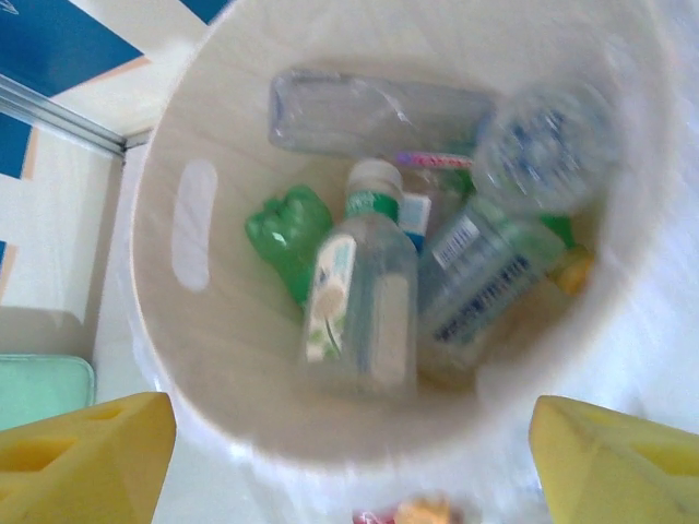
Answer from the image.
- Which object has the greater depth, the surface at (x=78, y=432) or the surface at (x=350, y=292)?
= surface at (x=350, y=292)
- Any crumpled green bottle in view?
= yes
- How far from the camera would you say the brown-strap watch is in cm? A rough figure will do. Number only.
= brown-strap watch not found
